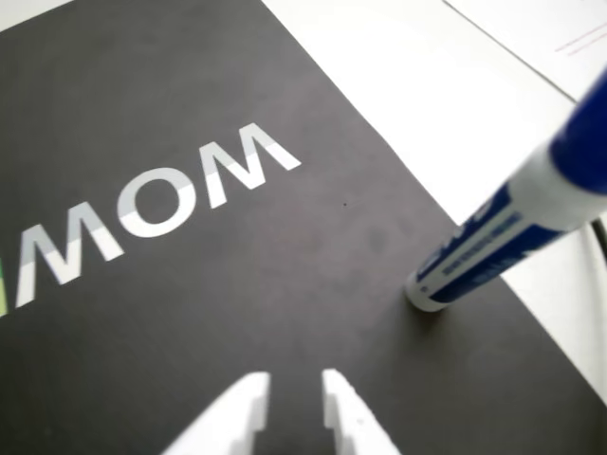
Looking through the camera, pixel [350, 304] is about 13.7 cm away.
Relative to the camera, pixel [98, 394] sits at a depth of 12.9 cm.
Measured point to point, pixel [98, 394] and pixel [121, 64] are 18.1 cm apart.
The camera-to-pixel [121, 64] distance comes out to 19.8 cm.
